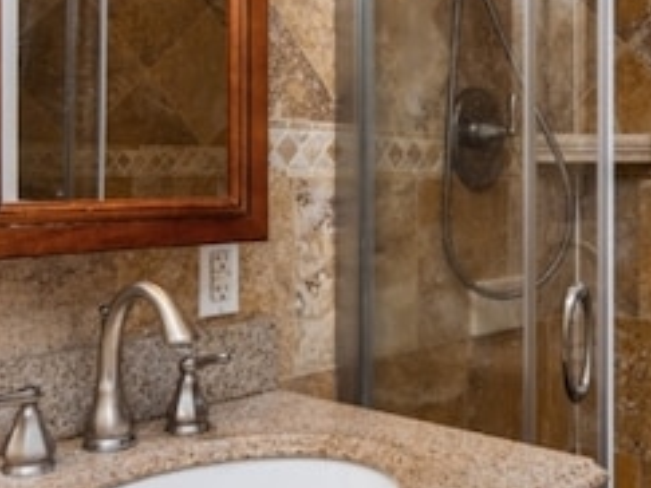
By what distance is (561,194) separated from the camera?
143cm

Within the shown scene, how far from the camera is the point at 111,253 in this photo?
1315 mm

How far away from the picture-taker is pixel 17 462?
112cm

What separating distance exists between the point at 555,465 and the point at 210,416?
529mm

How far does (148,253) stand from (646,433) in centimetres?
145

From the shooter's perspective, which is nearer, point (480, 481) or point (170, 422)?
point (480, 481)

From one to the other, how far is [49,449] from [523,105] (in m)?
0.88

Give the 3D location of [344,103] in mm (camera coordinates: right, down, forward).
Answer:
(39, -264, 1649)

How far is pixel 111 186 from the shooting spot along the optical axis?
123cm

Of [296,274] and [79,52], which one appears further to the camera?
[296,274]

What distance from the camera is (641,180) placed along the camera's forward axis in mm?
2190

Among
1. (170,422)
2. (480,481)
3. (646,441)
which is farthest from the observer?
(646,441)

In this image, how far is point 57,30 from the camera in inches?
46.2

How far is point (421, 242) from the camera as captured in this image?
161cm

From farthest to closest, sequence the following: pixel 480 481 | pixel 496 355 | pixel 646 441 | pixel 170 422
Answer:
pixel 646 441
pixel 496 355
pixel 170 422
pixel 480 481

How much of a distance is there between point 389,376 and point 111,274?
0.57m

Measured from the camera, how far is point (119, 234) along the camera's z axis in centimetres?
120

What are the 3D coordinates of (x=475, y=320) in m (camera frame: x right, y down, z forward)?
(0.27, 0.13, 1.55)

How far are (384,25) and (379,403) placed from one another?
0.70m

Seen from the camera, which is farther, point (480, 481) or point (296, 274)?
point (296, 274)

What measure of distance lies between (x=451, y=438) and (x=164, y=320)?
42cm

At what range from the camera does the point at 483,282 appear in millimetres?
1533

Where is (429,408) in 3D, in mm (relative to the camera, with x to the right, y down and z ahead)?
(190, 290, 1587)
